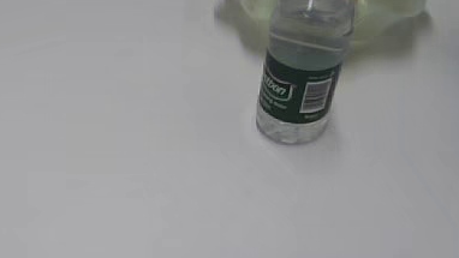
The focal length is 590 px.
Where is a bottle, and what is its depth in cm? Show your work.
Position in the image: (313, 22)
Endpoints: (271, 24), (350, 37)
Size in pixels = sqrt((350 - 271)^2 + (37 - 24)^2) = 80 px
True size: about 5.6 cm
Distance from the camera = focal length * true size / size in pixels = 590 * 5.6 / 80 = 41.3 cm
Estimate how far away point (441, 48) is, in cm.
57.2
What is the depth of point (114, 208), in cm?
44.4
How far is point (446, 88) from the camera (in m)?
0.533
